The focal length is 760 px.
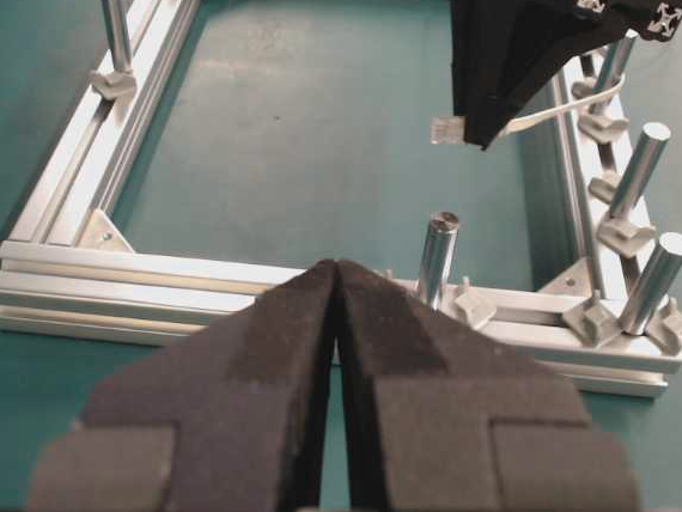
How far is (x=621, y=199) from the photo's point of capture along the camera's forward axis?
0.369 meters

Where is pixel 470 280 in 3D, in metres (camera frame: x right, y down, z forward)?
(0.064, 0.012, 0.379)

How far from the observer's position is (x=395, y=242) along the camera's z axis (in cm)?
39.6

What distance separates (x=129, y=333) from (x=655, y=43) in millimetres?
418

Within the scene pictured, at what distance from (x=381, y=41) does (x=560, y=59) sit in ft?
0.850

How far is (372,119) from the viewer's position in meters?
0.467

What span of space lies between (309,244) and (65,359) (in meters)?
0.131

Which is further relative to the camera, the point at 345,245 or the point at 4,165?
the point at 4,165

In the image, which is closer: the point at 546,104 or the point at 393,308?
the point at 393,308

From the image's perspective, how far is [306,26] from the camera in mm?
535

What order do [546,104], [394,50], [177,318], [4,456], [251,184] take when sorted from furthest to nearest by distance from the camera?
[394,50] → [546,104] → [251,184] → [177,318] → [4,456]

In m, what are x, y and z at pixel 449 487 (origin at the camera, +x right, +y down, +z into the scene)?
(0.010, 0.021, 0.068)

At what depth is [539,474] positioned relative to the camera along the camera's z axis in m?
0.069

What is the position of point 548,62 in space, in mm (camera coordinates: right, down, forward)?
(77, -72, 285)

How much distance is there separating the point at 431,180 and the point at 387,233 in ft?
0.169

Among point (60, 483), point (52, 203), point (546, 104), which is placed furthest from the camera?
point (546, 104)

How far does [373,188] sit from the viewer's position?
0.423 m

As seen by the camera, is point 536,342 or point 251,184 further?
point 251,184

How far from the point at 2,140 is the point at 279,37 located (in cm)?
19.7

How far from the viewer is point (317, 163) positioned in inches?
17.16

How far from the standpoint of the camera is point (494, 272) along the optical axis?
1.263ft

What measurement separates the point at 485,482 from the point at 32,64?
0.497 meters

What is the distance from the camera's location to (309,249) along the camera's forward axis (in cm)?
38.8
